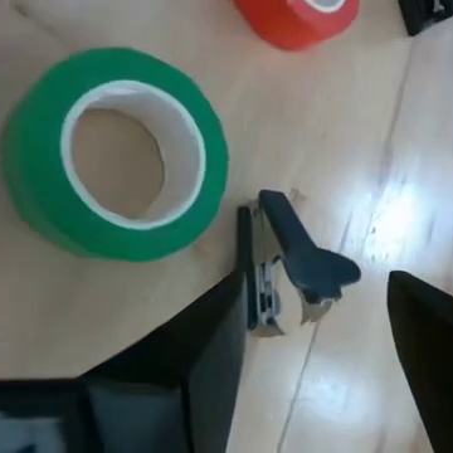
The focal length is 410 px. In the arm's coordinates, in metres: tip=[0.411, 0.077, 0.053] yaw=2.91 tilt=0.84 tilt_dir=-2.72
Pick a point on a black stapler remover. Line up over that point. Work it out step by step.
Black stapler remover: at (287, 261)
Spot straight below the gripper: (204, 287)
Offset right in the image ≈ 0.011 m
Offset up in the image ≈ 0.010 m
Image right, in the arm's axes = (cos(yaw), sin(yaw)) = (cos(2.91), sin(2.91)) = (-0.973, 0.230)
Image up, in the arm's axes = (-sin(yaw), cos(yaw)) = (-0.230, -0.973)
Move = offset right × image right + offset up × image up = 0.011 × (-0.973, 0.230) + 0.010 × (-0.230, -0.973) = (-0.013, -0.007) m
Target = tip + move = (0.411, 0.077) + (-0.013, -0.007) = (0.398, 0.070) m
Length of the move = √((-0.013)² + (-0.007)²) = 0.015 m
Lined up before moving (within 0.02 m)? 0.015 < 0.02, so yes
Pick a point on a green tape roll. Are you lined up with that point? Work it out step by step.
Green tape roll: at (115, 151)
Spot straight below the gripper: (204, 287)
Offset right in the image ≈ -0.037 m
Offset up in the image ≈ 0.046 m
Image right, in the arm's axes = (cos(yaw), sin(yaw)) = (cos(2.91), sin(2.91)) = (-0.973, 0.230)
Image up, in the arm's axes = (-sin(yaw), cos(yaw)) = (-0.230, -0.973)
Move = offset right × image right + offset up × image up = -0.037 × (-0.973, 0.230) + 0.046 × (-0.230, -0.973) = (0.025, -0.053) m
Target = tip + move = (0.411, 0.077) + (0.025, -0.053) = (0.436, 0.024) m
Length of the move = √(0.025² + (-0.053)²) = 0.059 m
Lined up (within 0.02 m)? 0.059 ≥ 0.02, so no
